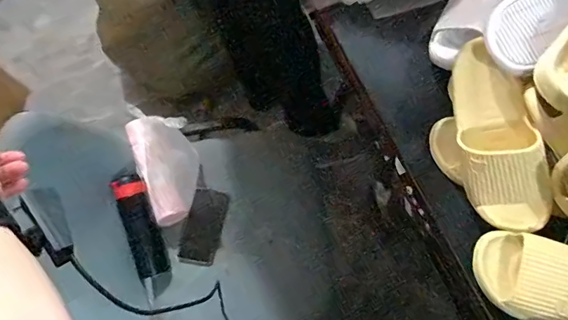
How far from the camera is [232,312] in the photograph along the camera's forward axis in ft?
3.042

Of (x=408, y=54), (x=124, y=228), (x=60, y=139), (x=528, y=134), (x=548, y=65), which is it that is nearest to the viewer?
(x=548, y=65)

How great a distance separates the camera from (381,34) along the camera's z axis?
748 mm

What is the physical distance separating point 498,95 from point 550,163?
111 mm

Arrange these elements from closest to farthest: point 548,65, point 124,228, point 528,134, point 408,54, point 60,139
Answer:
1. point 548,65
2. point 528,134
3. point 408,54
4. point 60,139
5. point 124,228

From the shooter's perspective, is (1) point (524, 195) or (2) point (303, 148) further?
(2) point (303, 148)

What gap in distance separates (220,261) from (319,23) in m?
0.547

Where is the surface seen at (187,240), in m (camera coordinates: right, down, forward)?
(-0.215, 0.181, 0.969)

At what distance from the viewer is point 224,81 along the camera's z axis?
952 millimetres

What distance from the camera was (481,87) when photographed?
556mm

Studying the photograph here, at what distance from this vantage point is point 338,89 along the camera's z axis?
824mm

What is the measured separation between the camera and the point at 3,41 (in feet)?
6.615

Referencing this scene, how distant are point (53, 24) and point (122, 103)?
0.471 m

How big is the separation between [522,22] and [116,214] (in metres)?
0.812

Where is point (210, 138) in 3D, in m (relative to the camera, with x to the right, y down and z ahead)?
(-0.165, -0.047, 0.988)

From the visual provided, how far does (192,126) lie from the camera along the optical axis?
99.7 cm

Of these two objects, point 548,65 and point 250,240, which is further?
point 250,240

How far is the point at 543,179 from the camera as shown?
1.716ft

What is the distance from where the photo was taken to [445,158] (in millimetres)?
612

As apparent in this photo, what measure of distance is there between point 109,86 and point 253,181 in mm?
1139

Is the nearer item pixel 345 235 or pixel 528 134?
pixel 528 134

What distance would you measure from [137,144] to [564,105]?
83.0cm

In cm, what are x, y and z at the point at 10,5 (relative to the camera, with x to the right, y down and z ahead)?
(-121.0, -68.1, 202.7)
